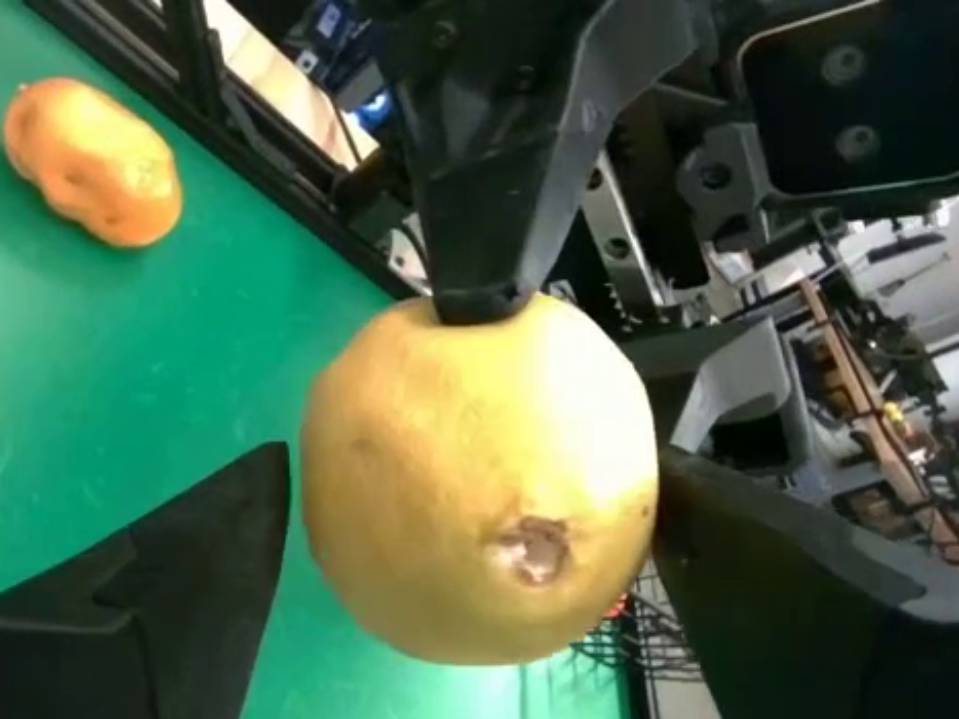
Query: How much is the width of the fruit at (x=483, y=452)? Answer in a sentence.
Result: A gripper closing on the fruit at (x=483, y=452) needs an opening of about 4.9 cm.
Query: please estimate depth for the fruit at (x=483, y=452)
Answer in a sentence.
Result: As far as I can tell, the fruit at (x=483, y=452) is 8.1 cm from the camera.
